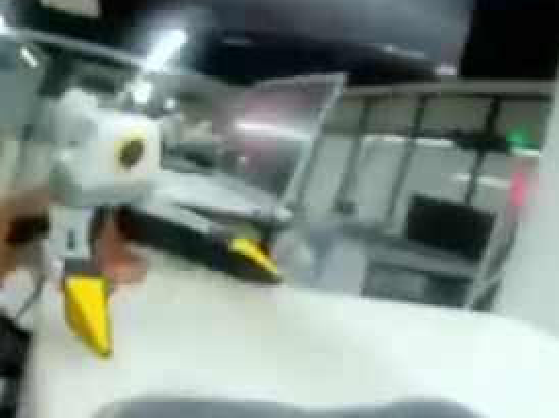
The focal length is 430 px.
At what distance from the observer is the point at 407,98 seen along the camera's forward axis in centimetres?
496.1

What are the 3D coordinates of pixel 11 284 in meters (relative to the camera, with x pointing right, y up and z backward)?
(-0.519, -0.125, -0.705)

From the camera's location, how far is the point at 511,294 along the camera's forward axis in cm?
265.7

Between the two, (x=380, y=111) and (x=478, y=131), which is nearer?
(x=478, y=131)

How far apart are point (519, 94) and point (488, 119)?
427mm

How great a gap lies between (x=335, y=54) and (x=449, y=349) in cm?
54.1

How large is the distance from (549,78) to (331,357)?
392.8 cm

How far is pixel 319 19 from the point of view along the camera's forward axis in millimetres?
733

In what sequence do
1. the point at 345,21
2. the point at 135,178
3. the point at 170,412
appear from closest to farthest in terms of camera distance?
the point at 170,412 < the point at 135,178 < the point at 345,21

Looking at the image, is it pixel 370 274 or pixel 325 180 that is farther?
pixel 325 180

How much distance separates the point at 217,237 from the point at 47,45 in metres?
5.888

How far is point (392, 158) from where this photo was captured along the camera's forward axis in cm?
493.5

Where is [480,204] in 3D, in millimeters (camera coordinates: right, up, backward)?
(1898, 69, -3808)

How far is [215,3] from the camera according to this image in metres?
0.830

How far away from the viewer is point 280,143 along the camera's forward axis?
754 millimetres

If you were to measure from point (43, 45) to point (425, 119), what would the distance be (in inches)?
193.69

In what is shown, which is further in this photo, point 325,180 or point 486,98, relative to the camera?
point 325,180

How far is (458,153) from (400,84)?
1.375 metres

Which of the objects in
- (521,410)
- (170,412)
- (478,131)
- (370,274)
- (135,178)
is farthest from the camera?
(478,131)

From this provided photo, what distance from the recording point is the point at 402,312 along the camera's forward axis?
0.795 meters

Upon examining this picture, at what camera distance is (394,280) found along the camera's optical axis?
97.27 inches

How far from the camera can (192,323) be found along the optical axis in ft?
1.541

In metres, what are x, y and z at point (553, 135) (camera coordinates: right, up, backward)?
(1.933, 0.585, -2.630)
